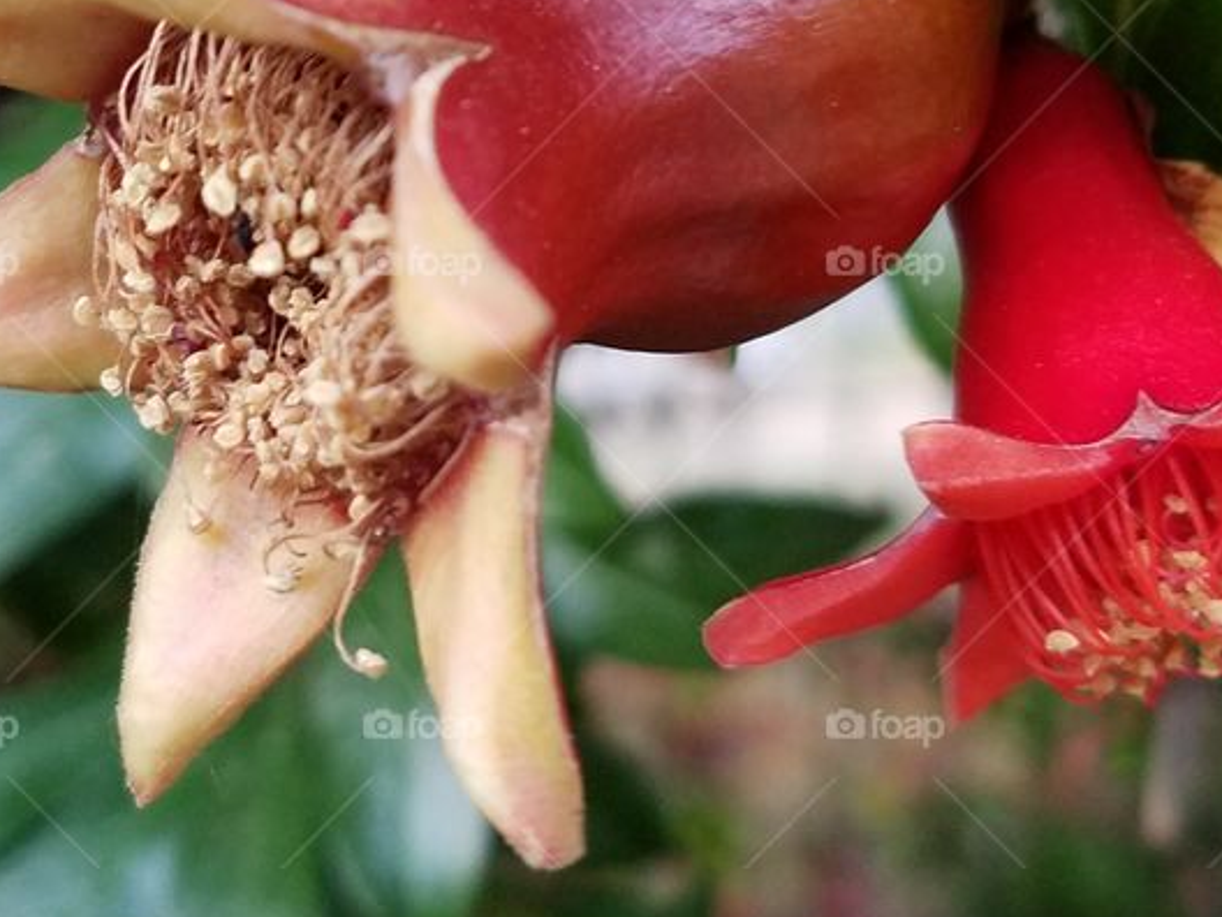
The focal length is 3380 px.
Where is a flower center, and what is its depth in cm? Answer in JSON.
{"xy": [267, 285], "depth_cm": 15.7}
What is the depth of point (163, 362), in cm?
15.9
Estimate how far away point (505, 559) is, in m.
0.14
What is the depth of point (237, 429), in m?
0.15
